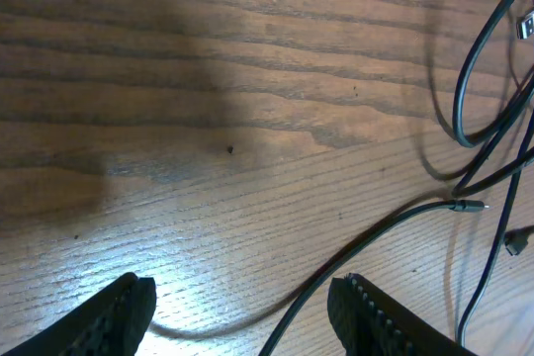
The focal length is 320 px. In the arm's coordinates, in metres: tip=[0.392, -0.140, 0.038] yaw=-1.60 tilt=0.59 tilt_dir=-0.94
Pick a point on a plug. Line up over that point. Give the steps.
Plug: at (527, 24)
Where the gripper would land: (189, 246)
Offset right in the picture: about 0.251 m
Offset up in the picture: about 0.131 m
Picture right, in the arm's axes = (cos(yaw), sin(yaw)) = (cos(-1.60), sin(-1.60)) = (-0.029, -1.000)
Picture up, in the arm's axes = (-sin(yaw), cos(yaw)) = (1.000, -0.029)
Move = offset right * picture right + offset up * picture up = 0.251 * (-0.029, -1.000) + 0.131 * (1.000, -0.029) = (0.124, -0.255) m
Target = tip + move = (0.392, -0.140) + (0.124, -0.255) = (0.516, -0.395) m
Length of the move = sqrt(0.124^2 + (-0.255)^2) = 0.284 m
Lined up before moving (within 0.02 m)? 0.284 >= 0.02, so no
